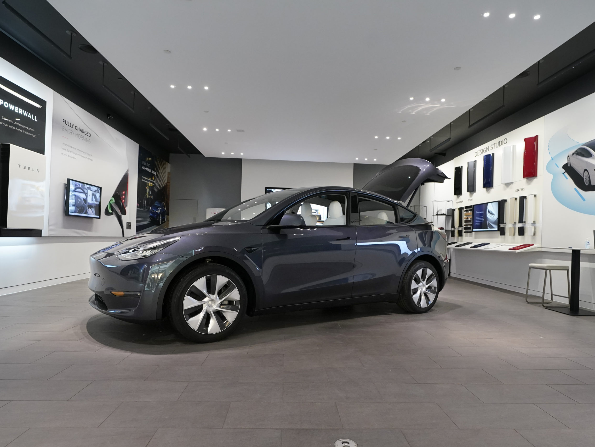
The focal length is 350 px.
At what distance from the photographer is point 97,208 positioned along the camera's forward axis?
317 inches

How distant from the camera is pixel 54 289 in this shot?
5856 millimetres

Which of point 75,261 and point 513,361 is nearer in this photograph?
point 513,361

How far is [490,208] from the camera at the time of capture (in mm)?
7902

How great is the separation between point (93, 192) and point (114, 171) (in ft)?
4.22

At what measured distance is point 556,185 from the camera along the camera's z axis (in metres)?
5.88

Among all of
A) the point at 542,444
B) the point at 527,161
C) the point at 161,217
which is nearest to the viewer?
the point at 542,444

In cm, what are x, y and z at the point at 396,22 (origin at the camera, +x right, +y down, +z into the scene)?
(119, -240, 420)

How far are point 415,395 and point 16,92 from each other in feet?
21.7

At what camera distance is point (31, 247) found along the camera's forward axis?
233 inches

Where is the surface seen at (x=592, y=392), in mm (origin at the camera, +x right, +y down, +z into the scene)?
(1790, 1025, 2089)

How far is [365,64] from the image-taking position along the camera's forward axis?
5.26 meters

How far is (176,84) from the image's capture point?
20.5 feet

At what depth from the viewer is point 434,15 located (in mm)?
4013

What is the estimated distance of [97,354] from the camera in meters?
2.60

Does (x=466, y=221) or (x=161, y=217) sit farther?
(x=161, y=217)

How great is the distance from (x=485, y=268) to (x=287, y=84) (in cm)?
595

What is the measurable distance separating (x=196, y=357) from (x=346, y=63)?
14.9ft

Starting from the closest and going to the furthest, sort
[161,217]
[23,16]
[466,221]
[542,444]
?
[542,444] → [23,16] → [466,221] → [161,217]

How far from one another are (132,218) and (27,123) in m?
4.69

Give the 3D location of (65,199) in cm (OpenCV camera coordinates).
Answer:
(-440, -46, 683)

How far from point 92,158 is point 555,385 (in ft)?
28.6

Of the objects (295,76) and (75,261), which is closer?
(295,76)
